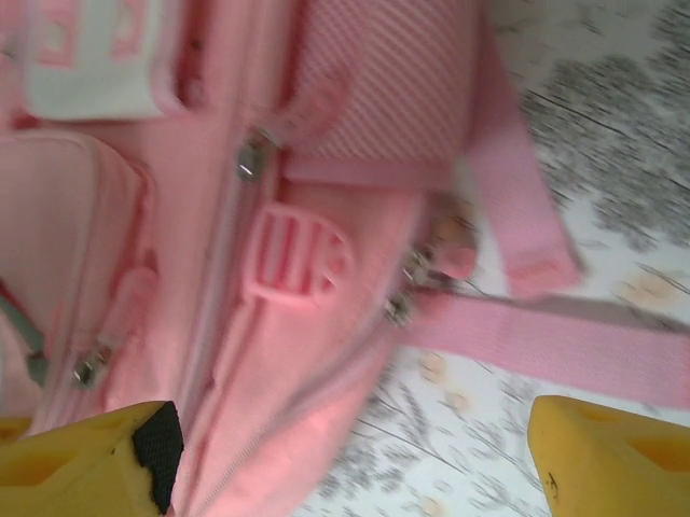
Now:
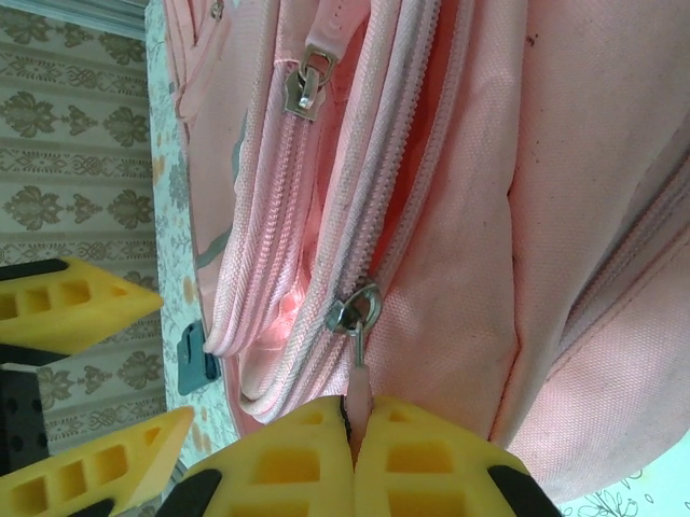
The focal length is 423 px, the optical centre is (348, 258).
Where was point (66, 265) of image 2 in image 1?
out of view
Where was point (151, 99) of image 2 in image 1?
out of view
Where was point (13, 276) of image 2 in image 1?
out of view
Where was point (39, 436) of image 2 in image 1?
out of view
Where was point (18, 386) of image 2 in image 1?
out of view
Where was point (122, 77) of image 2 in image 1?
out of view
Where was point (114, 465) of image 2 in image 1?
out of view
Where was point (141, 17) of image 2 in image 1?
out of view
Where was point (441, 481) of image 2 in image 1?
on the gripper
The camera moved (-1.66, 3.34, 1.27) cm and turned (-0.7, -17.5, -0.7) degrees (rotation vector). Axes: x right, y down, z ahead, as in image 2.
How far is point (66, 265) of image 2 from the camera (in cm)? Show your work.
Match in image 1: out of view, so can't triangulate
Depth by eye ≈ 16.9 cm
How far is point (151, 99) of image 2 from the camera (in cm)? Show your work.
Match in image 1: out of view, so can't triangulate
Depth by eye ≈ 65.1 cm
